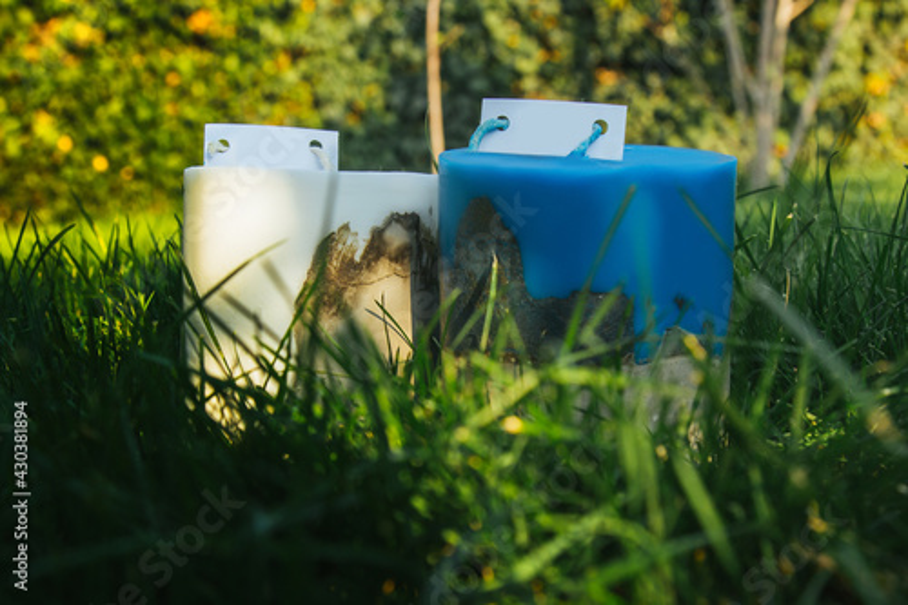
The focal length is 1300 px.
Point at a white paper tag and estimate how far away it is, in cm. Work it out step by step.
Position in the image: (554, 128)
Endpoints: (482, 120), (623, 131)
Apparent span = √((623 - 482)² + (131 - 120)²) = 141 px
Actual span ≈ 4.9 cm
Distance from the camera = focal length · actual span / apparent span = 1300 · 4.9 / 141 = 45.2 cm
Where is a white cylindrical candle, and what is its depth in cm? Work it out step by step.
Position in the image: (282, 255)
Endpoints: (191, 275), (436, 229)
Apparent span = √((436 - 191)² + (275 - 229)²) = 249 px
Actual span ≈ 9.0 cm
Distance from the camera = focal length · actual span / apparent span = 1300 · 9.0 / 249 = 47.0 cm
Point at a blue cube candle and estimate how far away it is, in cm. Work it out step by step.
Position in the image: (578, 222)
Endpoints: (440, 218), (730, 247)
Apparent span = √((730 - 440)² + (247 - 218)²) = 291 px
Actual span ≈ 9.5 cm
Distance from the camera = focal length · actual span / apparent span = 1300 · 9.5 / 291 = 42.4 cm
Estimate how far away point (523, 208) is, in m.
0.421
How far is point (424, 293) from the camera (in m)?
0.483
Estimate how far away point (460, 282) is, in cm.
44.0
